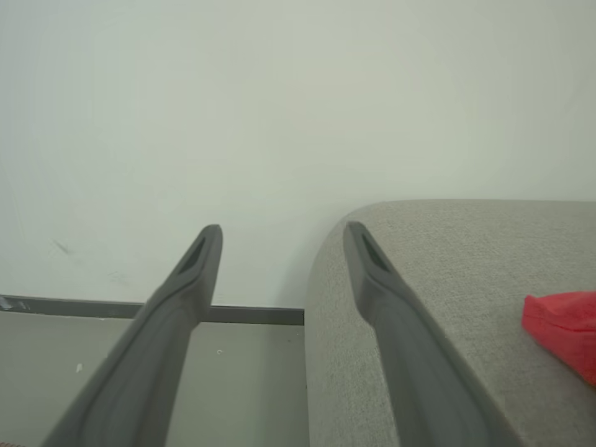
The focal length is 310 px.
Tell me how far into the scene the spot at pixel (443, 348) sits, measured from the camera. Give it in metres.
~0.067 m
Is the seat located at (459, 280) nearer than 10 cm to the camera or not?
no
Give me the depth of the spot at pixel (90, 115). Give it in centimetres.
~38.8 cm
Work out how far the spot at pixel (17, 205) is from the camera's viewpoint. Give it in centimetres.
~46.7 cm
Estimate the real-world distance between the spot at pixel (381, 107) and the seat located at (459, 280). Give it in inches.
~9.1 in
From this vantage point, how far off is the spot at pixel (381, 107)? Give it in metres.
~0.391 m
